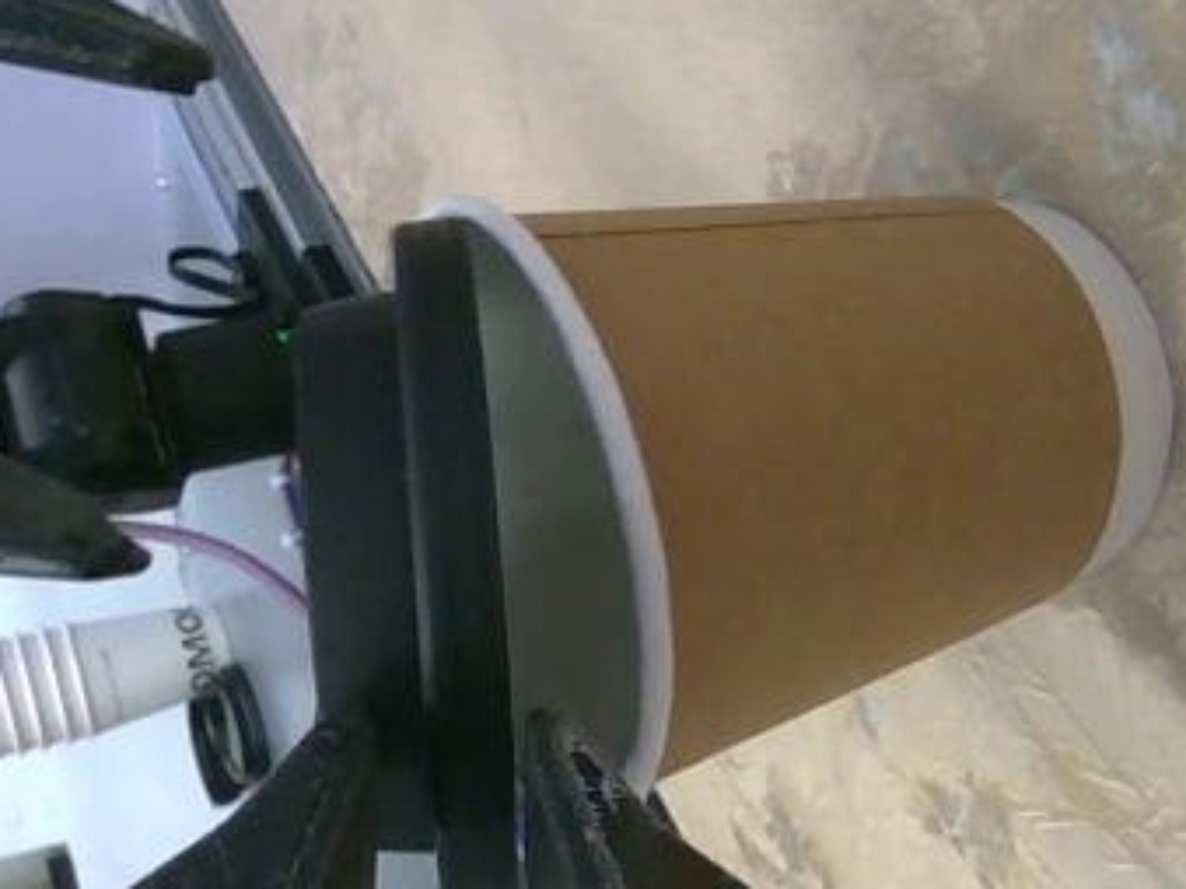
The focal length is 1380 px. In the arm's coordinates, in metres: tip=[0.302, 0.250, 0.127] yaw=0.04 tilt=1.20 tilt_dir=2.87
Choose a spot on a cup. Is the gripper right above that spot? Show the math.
Cup: at (816, 439)
Going straight down, the gripper lands at: (667, 681)
Offset right in the picture ≈ -0.009 m (measured in the arm's xy plane; from this camera angle, the point appears right of the landing spot)
Offset up in the picture ≈ 0.022 m
Picture right, in the arm's axes = (cos(yaw), sin(yaw)) = (cos(0.04), sin(0.04)) = (0.999, 0.040)
Picture up, in the arm's axes = (-sin(yaw), cos(yaw)) = (-0.040, 0.999)
Move = offset right * picture right + offset up * picture up = -0.009 * (0.999, 0.040) + 0.022 * (-0.040, 0.999) = (-0.010, 0.022) m
Goal = tip + move = (0.302, 0.250) + (-0.010, 0.022) = (0.292, 0.272) m
Length of the move = sqrt((-0.010)^2 + 0.022^2) = 0.024 m
Lined up (within 0.02 m)? 0.024 >= 0.02, so no
